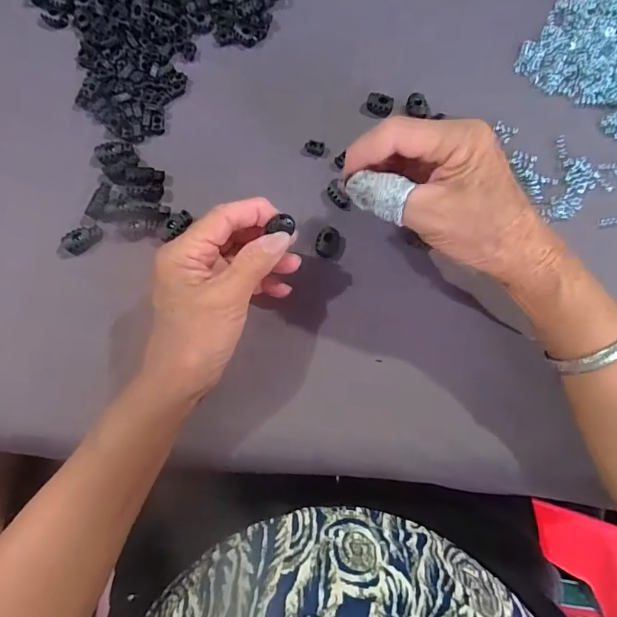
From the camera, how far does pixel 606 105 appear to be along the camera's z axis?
0.380 metres

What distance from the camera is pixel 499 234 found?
0.248 meters

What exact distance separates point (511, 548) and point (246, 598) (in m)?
0.258

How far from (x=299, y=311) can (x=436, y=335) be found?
0.110m

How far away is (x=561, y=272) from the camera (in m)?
0.252

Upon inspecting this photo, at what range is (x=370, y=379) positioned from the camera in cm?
31.8

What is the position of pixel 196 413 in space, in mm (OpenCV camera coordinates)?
(-76, 71, 307)

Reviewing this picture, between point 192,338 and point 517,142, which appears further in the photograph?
point 517,142

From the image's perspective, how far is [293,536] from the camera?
316 millimetres

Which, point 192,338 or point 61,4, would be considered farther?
point 61,4

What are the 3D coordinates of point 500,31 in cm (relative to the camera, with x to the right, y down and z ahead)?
(17.1, -24.6, 40.5)

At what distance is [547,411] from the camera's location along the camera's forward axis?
0.307 metres

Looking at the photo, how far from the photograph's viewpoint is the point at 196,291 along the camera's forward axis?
264 mm

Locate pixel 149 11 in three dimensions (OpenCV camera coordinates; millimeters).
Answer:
(-139, -261, 401)

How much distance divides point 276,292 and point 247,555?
0.592 ft

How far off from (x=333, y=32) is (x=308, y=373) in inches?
12.35

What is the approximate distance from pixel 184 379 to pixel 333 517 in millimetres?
158

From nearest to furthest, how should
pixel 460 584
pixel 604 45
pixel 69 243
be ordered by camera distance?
pixel 460 584
pixel 69 243
pixel 604 45

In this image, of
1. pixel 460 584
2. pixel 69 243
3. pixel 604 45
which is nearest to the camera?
pixel 460 584

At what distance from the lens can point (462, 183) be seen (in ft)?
0.807

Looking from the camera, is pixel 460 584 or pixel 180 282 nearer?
pixel 180 282

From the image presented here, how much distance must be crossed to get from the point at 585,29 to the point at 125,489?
20.11 inches

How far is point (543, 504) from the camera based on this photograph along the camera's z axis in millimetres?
428
